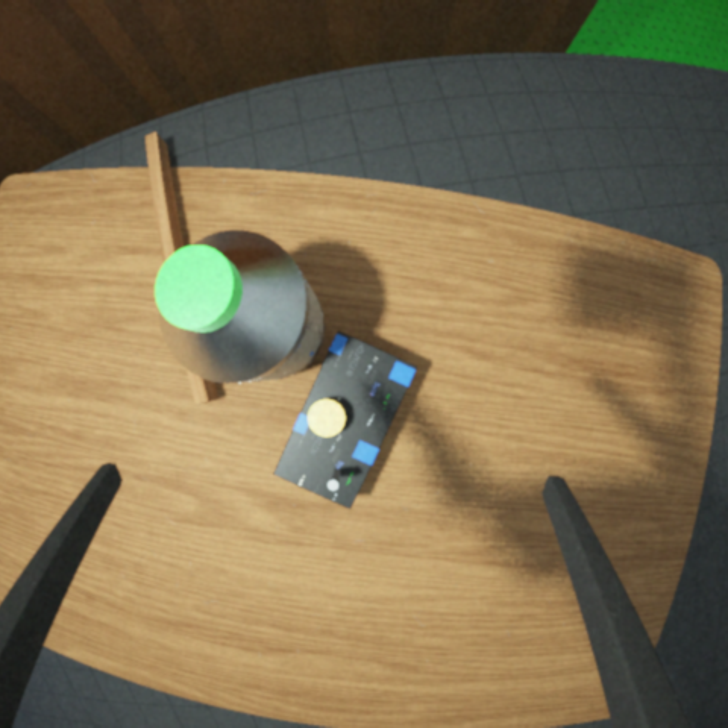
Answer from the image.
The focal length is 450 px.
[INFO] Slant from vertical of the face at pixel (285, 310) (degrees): 37 degrees
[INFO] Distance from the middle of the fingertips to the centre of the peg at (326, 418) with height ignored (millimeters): 11 millimetres
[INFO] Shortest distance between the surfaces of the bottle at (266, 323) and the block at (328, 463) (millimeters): 8 millimetres
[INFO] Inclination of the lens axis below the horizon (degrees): 89 degrees
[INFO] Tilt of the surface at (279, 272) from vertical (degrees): 37 degrees
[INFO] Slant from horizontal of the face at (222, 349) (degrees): 53 degrees
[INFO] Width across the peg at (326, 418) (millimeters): 20 millimetres
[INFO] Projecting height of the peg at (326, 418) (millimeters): 13 millimetres
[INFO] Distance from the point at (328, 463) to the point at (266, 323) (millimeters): 112 millimetres
